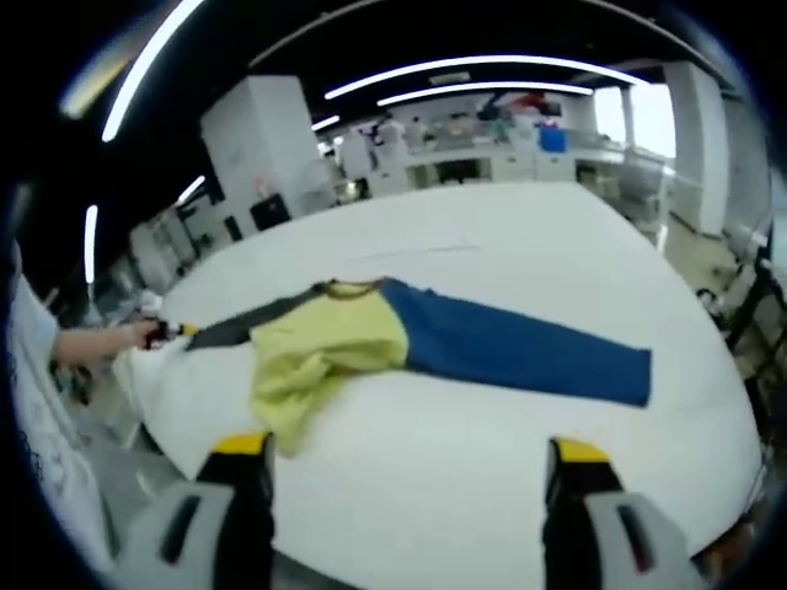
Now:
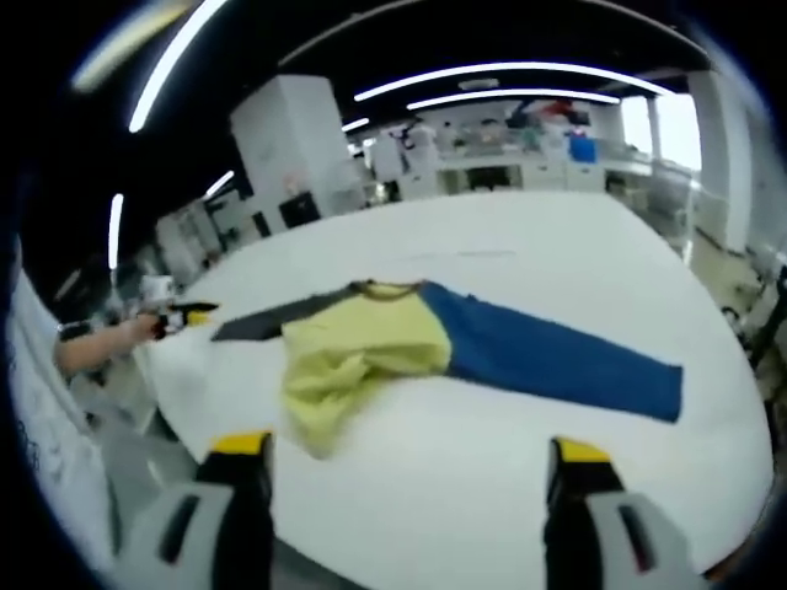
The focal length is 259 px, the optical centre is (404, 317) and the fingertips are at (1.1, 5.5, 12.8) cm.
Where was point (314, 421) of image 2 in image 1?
[279, 421]
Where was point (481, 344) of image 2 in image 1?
[441, 339]
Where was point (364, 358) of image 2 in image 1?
[323, 357]
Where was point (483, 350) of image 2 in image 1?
[443, 344]
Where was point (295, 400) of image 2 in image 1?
[263, 402]
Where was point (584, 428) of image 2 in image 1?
[553, 418]
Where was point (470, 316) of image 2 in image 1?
[429, 311]
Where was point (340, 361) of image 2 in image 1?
[300, 362]
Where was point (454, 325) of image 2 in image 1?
[413, 320]
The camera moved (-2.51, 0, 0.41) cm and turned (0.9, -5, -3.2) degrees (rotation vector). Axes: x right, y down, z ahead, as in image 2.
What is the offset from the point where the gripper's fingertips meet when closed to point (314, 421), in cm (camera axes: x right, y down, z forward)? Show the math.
Same point in image 1: (279, 421)
Lens distortion: too large to triangulate
Depth by eye ~ 23.9 cm
Right of the camera ~ -9.2 cm
Down from the camera ~ 10.7 cm
From the fingertips = (right, down, depth) - fingertips = (-9.2, 10.7, 23.9) - (1.1, 5.5, 12.8) = (-10.3, 5.2, 11.1) cm
Between the fingers? no
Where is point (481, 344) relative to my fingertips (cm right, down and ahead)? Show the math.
Same point in image 1: (441, 339)
Lens distortion: too large to triangulate
Depth by eye ~ 31.9 cm
Right of the camera ~ 9.8 cm
Down from the camera ~ 3.5 cm
From the fingertips = (right, down, depth) - fingertips = (9.8, 3.5, 31.9) - (1.1, 5.5, 12.8) = (8.7, -2.0, 19.1) cm
Between the fingers? no
